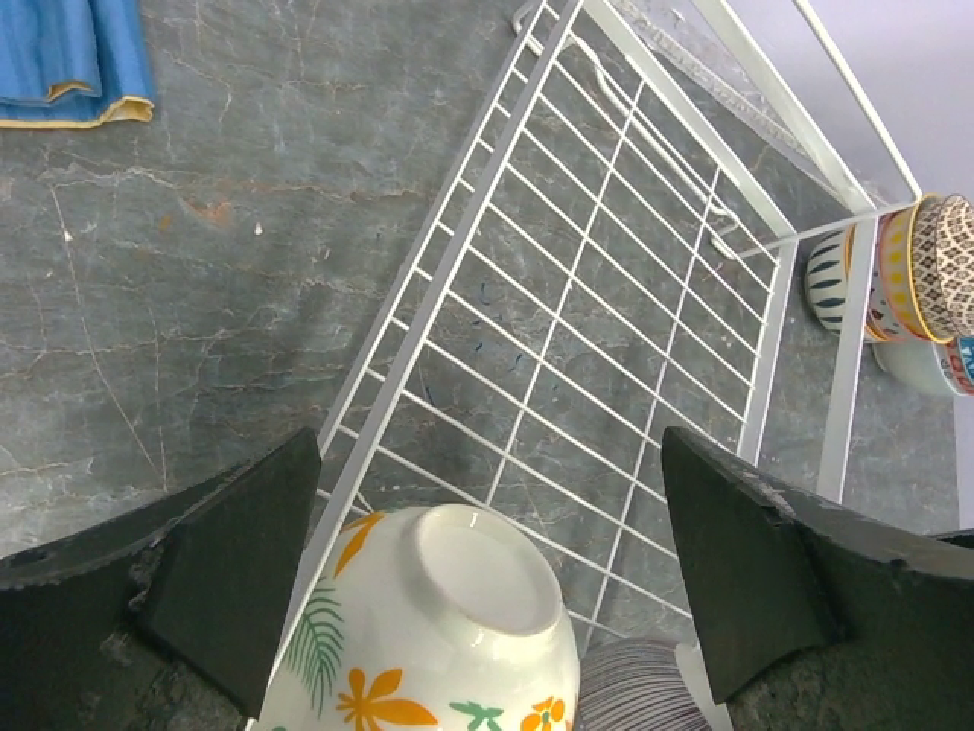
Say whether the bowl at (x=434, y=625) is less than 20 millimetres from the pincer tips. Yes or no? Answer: No.
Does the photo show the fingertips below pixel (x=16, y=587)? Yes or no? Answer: No.
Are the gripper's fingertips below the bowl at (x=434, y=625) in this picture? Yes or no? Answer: No.
